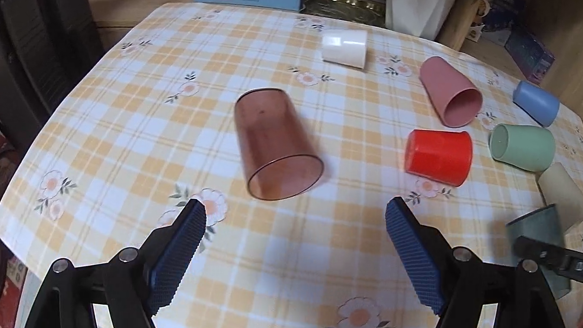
- Suppose the white cup seen at <342, 46> and the pink cup seen at <467, 99> swapped spots. In the image, which side of the white cup seen at <342, 46> would the pink cup seen at <467, 99> then be on: left or right?
A: left B: right
- A
- Suppose someone rolled the white cup seen at <342, 46> directly at the red cup seen at <436, 155>. Would it head toward the left or right of the photo?
A: right B: left
- A
- Suppose someone stood far beyond both objects, looking straight back toward the camera. Which would be farther from them, the red cup seen at <436, 155> or the white cup seen at <342, 46>?
A: the red cup B: the white cup
- A
- Zoomed in at the bottom of this image and scrolling up, which of the pink cup seen at <467, 99> or the red cup seen at <436, 155> comes into view first?
A: the red cup B: the pink cup
- A
- Which side, right or left, should the arm veer to deliberately nudge the pink cup seen at <467, 99>?
A: right B: left
- A
